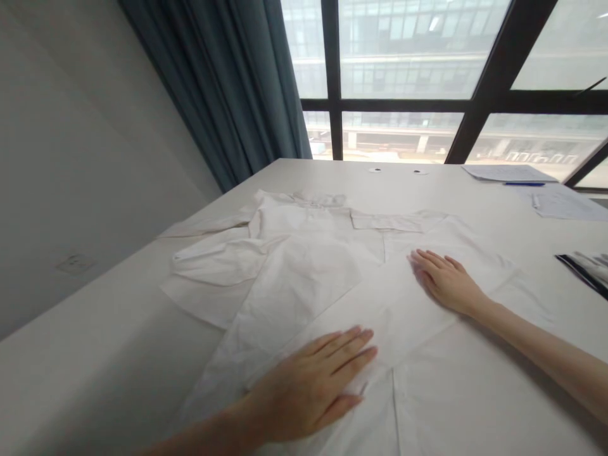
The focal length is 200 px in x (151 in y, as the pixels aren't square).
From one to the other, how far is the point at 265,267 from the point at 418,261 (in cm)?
29.9

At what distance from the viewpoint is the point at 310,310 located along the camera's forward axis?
1.068 feet

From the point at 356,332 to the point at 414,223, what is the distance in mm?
362

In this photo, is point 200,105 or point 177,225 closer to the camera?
point 177,225

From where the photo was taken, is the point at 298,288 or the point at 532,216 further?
the point at 532,216

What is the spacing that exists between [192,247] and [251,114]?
1.143m

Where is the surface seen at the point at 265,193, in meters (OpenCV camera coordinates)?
(-0.115, -0.146, 0.678)

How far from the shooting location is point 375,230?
0.471 m

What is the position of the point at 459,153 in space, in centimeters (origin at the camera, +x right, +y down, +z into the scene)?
(97.5, -62.8, 106.2)

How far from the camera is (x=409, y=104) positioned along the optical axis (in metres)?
1.059

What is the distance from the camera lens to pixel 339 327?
293 mm

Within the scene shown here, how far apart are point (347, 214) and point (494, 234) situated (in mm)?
376

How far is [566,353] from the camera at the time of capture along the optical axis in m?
0.166

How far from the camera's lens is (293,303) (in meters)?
0.341

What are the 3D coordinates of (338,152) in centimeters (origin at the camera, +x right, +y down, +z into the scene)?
(24.6, -70.7, 137.6)

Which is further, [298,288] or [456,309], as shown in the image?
[298,288]

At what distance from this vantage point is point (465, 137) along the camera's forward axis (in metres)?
0.986

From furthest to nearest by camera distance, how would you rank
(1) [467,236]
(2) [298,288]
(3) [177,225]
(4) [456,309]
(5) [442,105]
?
(5) [442,105], (3) [177,225], (1) [467,236], (2) [298,288], (4) [456,309]

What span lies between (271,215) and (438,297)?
1.373ft

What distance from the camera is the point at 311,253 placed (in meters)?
0.422

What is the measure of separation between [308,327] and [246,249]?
0.228 meters

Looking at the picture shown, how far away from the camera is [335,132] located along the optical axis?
4.004ft

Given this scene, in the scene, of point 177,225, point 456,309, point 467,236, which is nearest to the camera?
point 456,309
